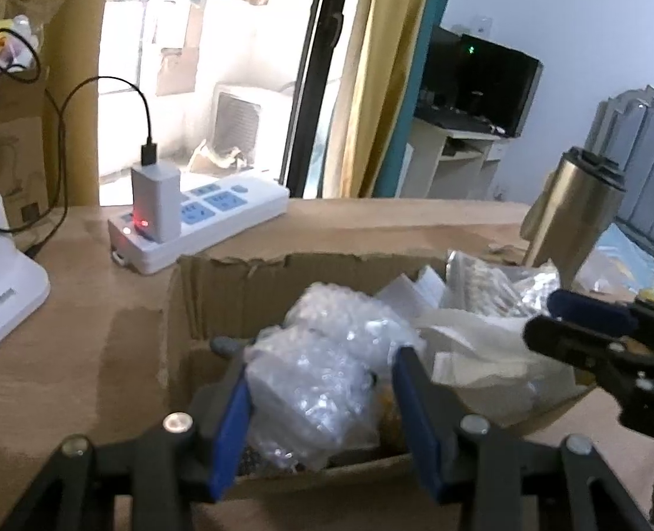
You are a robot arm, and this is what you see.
Input: does the surface at column 266, row 97 sit further than 400 cm away from the lens
Output: No.
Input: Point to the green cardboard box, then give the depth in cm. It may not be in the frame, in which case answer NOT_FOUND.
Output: NOT_FOUND
Input: Point to an open cardboard box, then give the depth in cm. It may not be in the frame, in which case answer NOT_FOUND.
Output: column 232, row 280, 20.7 cm
Input: Distance of the surface at column 244, row 180 from the lens? Tell me briefly.
Output: I'd estimate 39.5 cm.
